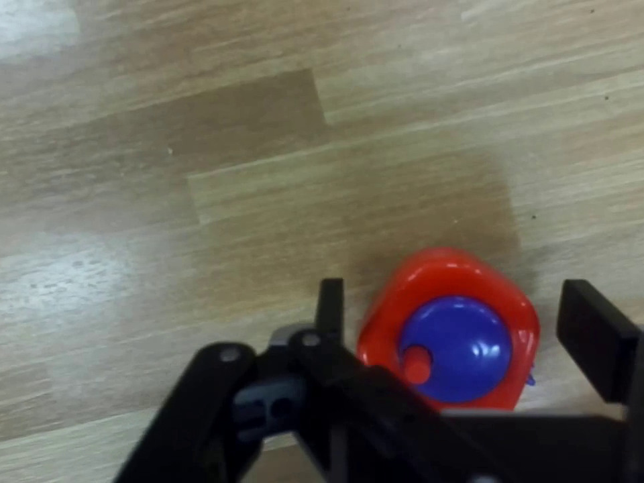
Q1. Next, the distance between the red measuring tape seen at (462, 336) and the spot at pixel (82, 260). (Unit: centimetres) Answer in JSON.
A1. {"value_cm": 13.5}

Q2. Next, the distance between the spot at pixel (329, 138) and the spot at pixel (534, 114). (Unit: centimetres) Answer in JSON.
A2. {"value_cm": 7.3}

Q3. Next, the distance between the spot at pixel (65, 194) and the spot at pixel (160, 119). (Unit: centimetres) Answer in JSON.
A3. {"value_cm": 4.3}

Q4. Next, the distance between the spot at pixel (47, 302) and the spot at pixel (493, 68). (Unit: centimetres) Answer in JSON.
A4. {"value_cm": 18.0}

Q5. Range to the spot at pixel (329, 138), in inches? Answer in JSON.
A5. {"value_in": 6.9}

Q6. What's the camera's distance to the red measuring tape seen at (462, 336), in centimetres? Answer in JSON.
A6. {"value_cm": 14.8}

